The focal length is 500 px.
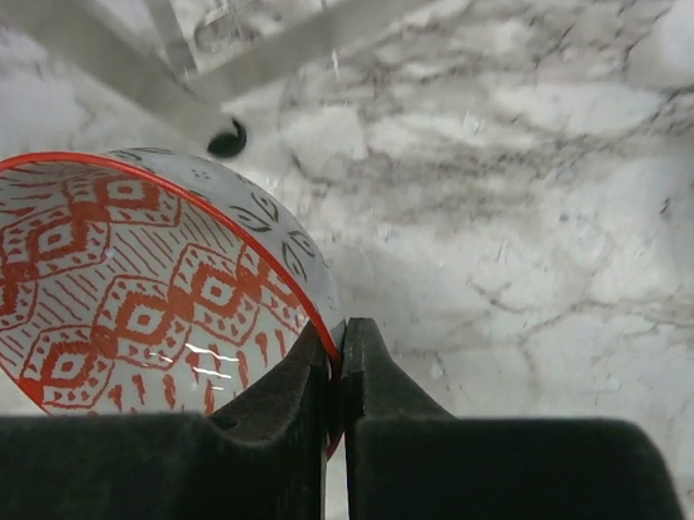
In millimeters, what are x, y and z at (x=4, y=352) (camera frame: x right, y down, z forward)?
(-107, 29, 158)

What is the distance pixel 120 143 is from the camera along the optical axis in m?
0.279

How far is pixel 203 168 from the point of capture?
12.4 cm

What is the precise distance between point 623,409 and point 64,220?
241 millimetres

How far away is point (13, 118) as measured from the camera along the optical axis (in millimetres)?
293

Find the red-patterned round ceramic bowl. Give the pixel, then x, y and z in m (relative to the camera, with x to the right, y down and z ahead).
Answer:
(123,289), at (-0.076, 0.010, 0.170)

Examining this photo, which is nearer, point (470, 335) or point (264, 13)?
point (470, 335)

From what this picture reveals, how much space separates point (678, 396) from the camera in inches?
8.68

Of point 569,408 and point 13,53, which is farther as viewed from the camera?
point 13,53

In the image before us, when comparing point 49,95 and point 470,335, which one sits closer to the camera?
point 470,335

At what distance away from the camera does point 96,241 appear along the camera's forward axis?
161mm

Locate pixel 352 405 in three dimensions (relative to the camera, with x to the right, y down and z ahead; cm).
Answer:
(0.1, 2.5, 8.4)

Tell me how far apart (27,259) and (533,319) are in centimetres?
20.5

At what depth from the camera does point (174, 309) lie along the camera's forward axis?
0.175 metres

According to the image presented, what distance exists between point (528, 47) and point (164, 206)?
0.188m

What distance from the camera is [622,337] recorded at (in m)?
0.226

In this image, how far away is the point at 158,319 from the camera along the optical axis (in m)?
0.175
